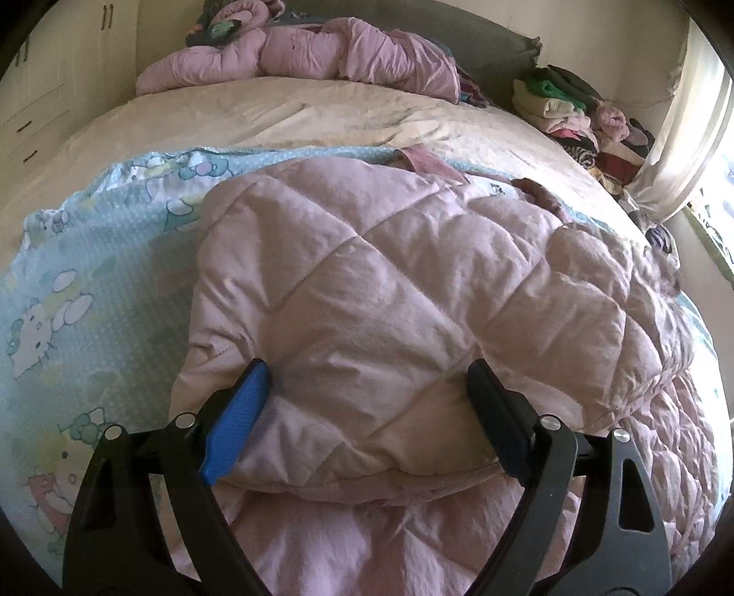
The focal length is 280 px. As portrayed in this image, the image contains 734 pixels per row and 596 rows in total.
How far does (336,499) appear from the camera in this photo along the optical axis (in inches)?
3.03

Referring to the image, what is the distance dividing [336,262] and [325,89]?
2.773ft

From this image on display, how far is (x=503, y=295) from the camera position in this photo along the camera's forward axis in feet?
0.39

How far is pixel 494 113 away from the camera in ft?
3.30

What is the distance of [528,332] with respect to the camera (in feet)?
0.36

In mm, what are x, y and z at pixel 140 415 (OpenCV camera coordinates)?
(-122, 66, 105)

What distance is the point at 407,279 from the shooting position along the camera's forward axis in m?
0.12

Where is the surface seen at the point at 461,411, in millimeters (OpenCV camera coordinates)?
(34, 43, 92)

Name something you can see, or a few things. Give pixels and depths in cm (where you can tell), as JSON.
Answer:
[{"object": "pink quilted jacket", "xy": [390, 284], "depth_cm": 11.5}, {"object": "Hello Kitty sheet", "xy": [69, 293]}]

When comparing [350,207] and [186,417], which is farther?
[350,207]

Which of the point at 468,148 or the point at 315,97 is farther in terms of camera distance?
the point at 315,97

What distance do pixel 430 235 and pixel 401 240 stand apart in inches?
0.60

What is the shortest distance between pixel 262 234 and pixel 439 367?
0.10m

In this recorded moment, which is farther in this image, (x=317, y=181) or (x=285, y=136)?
(x=285, y=136)

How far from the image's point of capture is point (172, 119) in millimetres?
440

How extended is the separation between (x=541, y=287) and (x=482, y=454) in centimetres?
8.9

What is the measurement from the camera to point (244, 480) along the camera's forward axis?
75mm

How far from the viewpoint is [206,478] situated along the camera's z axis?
0.165 ft
